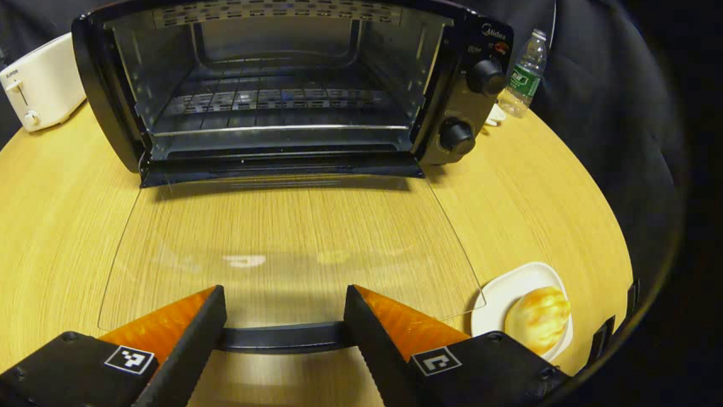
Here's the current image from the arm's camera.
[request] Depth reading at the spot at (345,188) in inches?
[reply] 9.3 inches
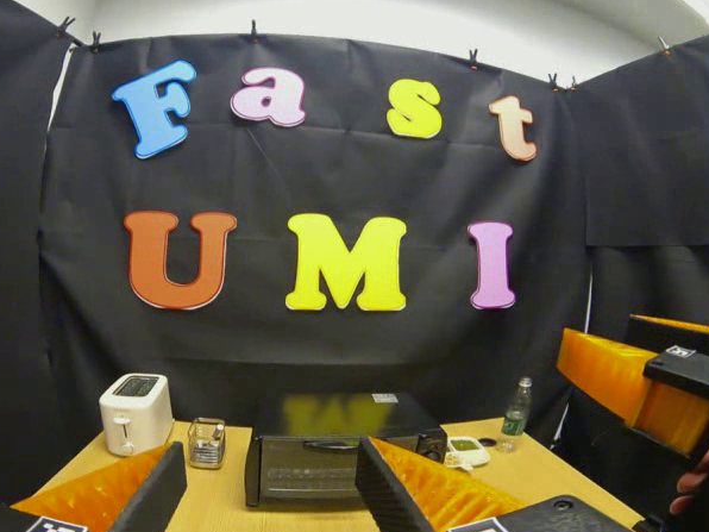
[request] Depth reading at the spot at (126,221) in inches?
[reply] 33.1 inches
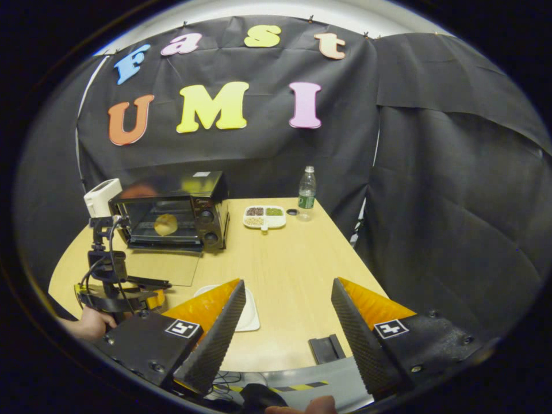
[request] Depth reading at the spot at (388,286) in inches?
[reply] 31.2 inches
